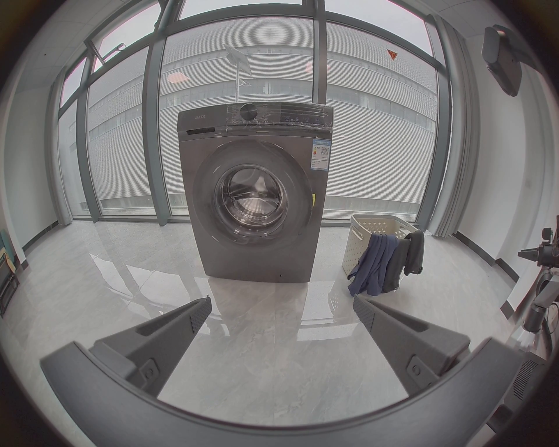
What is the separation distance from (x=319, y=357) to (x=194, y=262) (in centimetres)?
87.9

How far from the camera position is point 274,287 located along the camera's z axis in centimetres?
77.1

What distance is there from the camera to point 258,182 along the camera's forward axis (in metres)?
0.566

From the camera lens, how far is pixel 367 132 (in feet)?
3.652

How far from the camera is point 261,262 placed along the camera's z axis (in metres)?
0.722

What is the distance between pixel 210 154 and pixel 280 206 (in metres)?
0.335

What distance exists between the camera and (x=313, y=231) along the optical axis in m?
0.641

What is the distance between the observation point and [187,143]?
48.5 centimetres

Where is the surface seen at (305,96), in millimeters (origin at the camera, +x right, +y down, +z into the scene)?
(213, -1010, 982)

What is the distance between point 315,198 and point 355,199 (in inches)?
40.66

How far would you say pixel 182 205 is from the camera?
4.572 ft

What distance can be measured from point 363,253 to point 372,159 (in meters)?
1.069

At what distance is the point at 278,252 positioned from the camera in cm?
69.3

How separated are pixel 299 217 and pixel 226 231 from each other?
326 millimetres

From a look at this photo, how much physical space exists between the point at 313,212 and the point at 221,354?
670 millimetres

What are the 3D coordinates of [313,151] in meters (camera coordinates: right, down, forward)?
(0.122, -0.254, 0.497)

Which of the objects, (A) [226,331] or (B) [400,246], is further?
(B) [400,246]

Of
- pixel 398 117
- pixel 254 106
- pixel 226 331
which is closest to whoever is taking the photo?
pixel 254 106

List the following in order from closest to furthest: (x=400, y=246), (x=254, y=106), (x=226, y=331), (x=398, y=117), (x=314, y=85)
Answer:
(x=254, y=106)
(x=226, y=331)
(x=400, y=246)
(x=314, y=85)
(x=398, y=117)

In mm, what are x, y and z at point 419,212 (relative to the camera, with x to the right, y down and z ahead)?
(1720, -128, 1447)

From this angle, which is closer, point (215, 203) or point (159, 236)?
point (215, 203)

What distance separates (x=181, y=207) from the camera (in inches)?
55.30

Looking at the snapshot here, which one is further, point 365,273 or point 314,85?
point 314,85
